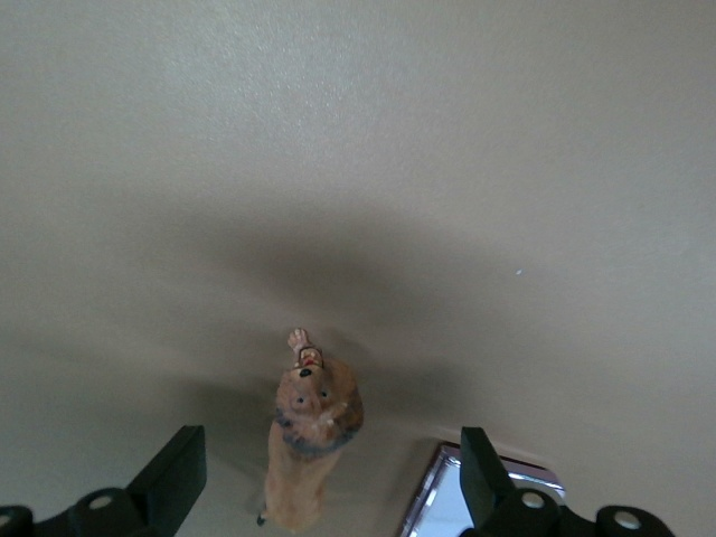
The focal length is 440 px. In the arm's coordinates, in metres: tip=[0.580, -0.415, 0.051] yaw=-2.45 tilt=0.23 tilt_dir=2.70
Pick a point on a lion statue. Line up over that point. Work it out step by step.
Lion statue: at (311, 436)
Where the gripper would land: (334, 437)
Gap right in the picture ≈ -0.008 m
Gap up in the picture ≈ 0.007 m
Picture right, in the arm's axes = (cos(yaw), sin(yaw)) = (cos(-2.45), sin(-2.45)) = (-0.770, -0.638)
Picture up, in the arm's axes = (-sin(yaw), cos(yaw)) = (0.638, -0.770)
Move = gap right × picture right + gap up × picture up = -0.008 × (-0.770, -0.638) + 0.007 × (0.638, -0.770) = (0.011, 0.000) m
Goal = tip + move = (0.580, -0.415) + (0.011, 0.000) = (0.591, -0.415) m
Length of the move = √(0.011² + 0.000²) = 0.011 m
Lined up before moving (within 0.02 m)? 0.011 < 0.02, so yes
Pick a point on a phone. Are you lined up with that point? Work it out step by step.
Phone: at (444, 507)
Where the gripper would land: (334, 437)
Gap right in the picture ≈ 0.059 m
Gap up in the picture ≈ -0.086 m
Picture right, in the arm's axes = (cos(yaw), sin(yaw)) = (cos(-2.45), sin(-2.45)) = (-0.770, -0.638)
Picture up, in the arm's axes = (-sin(yaw), cos(yaw)) = (0.638, -0.770)
Move = gap right × picture right + gap up × picture up = 0.059 × (-0.770, -0.638) + (-0.086) × (0.638, -0.770) = (-0.100, 0.029) m
Goal = tip + move = (0.580, -0.415) + (-0.100, 0.029) = (0.480, -0.386) m
Length of the move = √((-0.100)² + 0.029²) = 0.104 m
Lined up (within 0.02 m)? 0.104 ≥ 0.02, so no
